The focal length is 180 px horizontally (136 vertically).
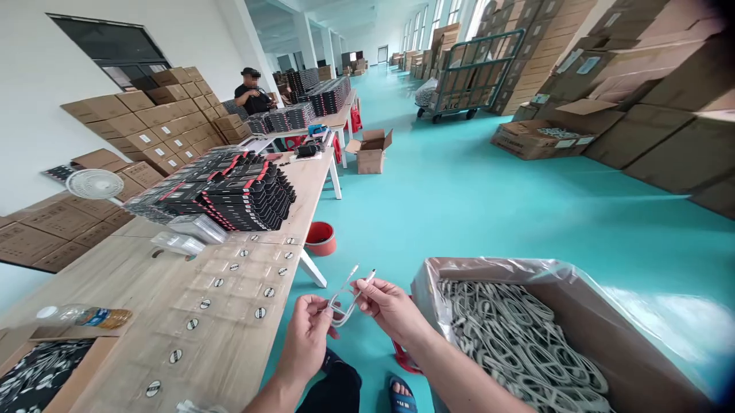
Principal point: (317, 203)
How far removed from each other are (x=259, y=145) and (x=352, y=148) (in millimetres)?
1116

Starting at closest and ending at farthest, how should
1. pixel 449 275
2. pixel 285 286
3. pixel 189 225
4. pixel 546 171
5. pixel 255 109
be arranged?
pixel 449 275 → pixel 285 286 → pixel 189 225 → pixel 546 171 → pixel 255 109

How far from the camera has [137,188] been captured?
2259 mm

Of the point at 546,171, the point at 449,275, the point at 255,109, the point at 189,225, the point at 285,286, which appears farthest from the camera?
the point at 255,109

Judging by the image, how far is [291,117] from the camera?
2074 millimetres

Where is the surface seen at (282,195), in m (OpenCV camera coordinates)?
(-0.168, -0.053, 0.891)

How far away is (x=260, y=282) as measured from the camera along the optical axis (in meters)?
0.663

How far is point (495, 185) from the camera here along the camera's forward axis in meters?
1.839

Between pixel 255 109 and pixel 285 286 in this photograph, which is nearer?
pixel 285 286

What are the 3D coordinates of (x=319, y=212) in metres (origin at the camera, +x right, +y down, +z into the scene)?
(0.025, 0.114, 1.862)

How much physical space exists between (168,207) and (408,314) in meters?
1.005

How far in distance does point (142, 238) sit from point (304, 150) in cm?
130.2

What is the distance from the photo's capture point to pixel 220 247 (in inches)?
33.56

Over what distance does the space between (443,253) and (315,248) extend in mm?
957

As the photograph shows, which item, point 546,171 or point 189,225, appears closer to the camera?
point 189,225

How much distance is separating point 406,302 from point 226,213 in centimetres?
75.6

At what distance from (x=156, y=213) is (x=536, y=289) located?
4.857ft

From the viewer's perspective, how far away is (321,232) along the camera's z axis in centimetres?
141.6

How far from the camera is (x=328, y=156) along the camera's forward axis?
1411mm

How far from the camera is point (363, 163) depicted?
2.193 meters

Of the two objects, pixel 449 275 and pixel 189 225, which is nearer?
pixel 449 275

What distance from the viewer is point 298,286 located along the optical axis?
1.097 meters

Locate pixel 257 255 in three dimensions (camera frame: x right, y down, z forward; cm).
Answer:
(-24.6, 28.8, 75.9)
